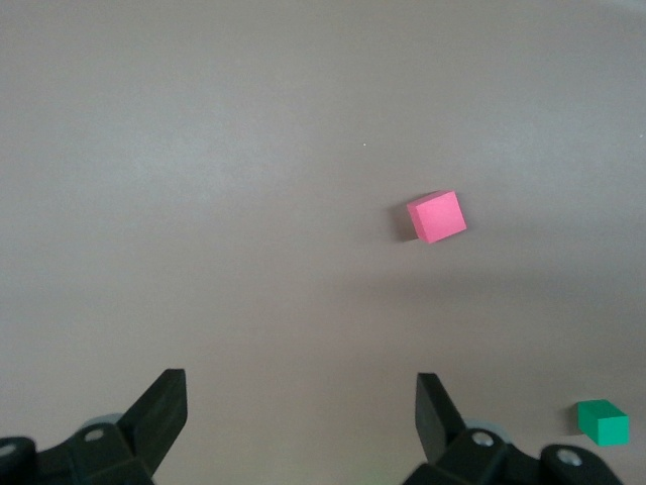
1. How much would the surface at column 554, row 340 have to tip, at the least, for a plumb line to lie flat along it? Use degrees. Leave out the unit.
90
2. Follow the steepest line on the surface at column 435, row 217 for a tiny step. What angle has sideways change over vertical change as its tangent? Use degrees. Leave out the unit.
89
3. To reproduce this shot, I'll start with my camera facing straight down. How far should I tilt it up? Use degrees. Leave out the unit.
8
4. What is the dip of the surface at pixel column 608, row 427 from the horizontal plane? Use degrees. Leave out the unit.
2
